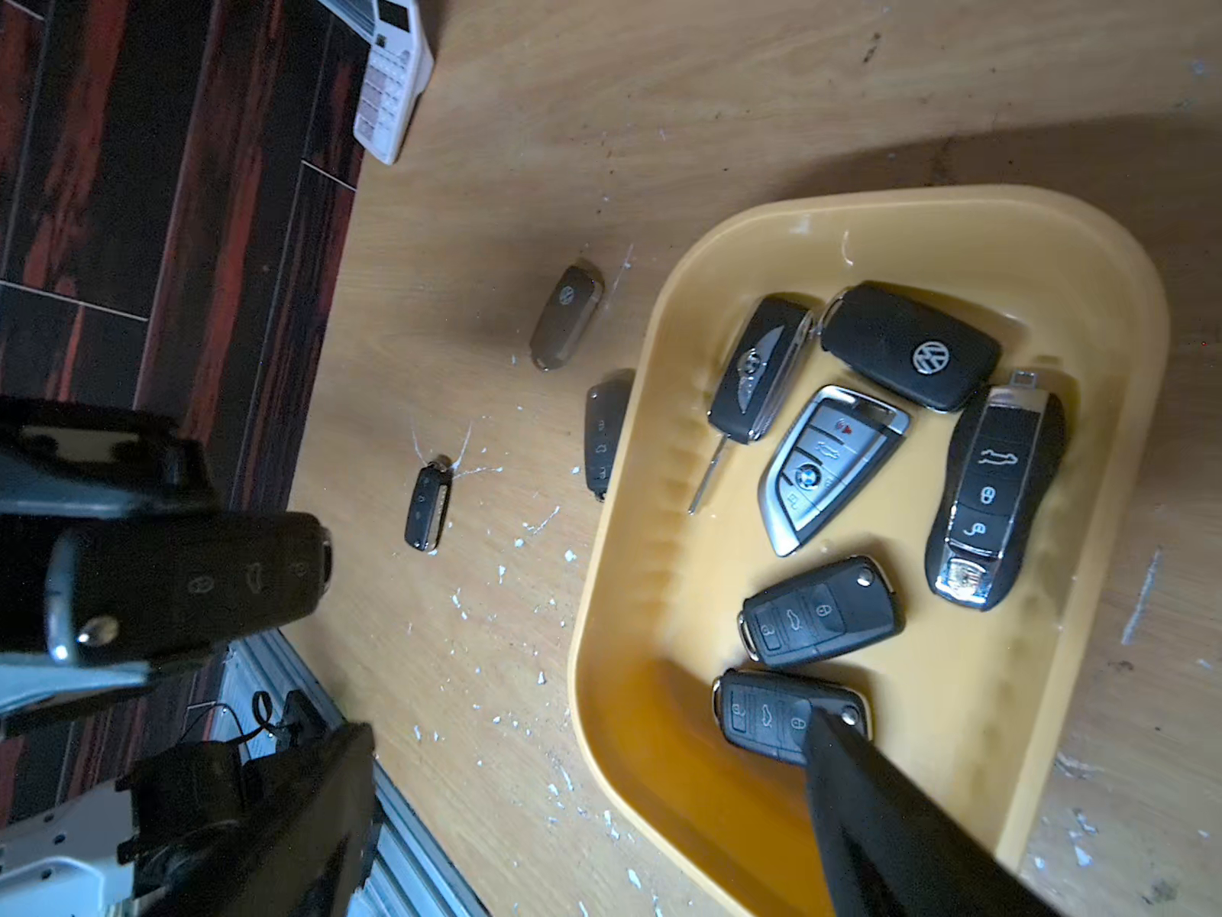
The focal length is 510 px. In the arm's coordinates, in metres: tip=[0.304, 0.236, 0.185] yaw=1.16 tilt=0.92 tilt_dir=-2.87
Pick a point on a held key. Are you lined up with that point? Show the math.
Held key: at (191, 587)
Spot straight below the gripper: (823, 649)
Gap right in the picture ≈ -0.091 m
Gap up in the picture ≈ 0.026 m
Picture right, in the arm's axes = (cos(yaw), sin(yaw)) = (cos(1.16), sin(1.16)) = (0.399, 0.917)
Picture up, in the arm's axes = (-sin(yaw), cos(yaw)) = (-0.917, 0.399)
Move = gap right · picture right + gap up · picture up = -0.091 · (0.399, 0.917) + 0.026 · (-0.917, 0.399) = (-0.060, -0.073) m
Target = tip + move = (0.304, 0.236) + (-0.060, -0.073) = (0.244, 0.163) m
Distance to move = √((-0.060)² + (-0.073)²) = 0.094 m
Lined up (within 0.02 m)? 0.094 ≥ 0.02, so no
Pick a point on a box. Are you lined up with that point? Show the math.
Box: at (1026, 262)
Spot straight below the gripper: (823, 649)
Gap right in the picture ≈ 0.082 m
Gap up in the picture ≈ 0.128 m
Picture right, in the arm's axes = (cos(yaw), sin(yaw)) = (cos(1.16), sin(1.16)) = (0.399, 0.917)
Picture up, in the arm's axes = (-sin(yaw), cos(yaw)) = (-0.917, 0.399)
Move = gap right · picture right + gap up · picture up = 0.082 · (0.399, 0.917) + 0.128 · (-0.917, 0.399) = (-0.085, 0.126) m
Target = tip + move = (0.304, 0.236) + (-0.085, 0.126) = (0.219, 0.362) m
Distance to move = √((-0.085)² + 0.126²) = 0.152 m
Lined up (within 0.02 m)? 0.152 ≥ 0.02, so no
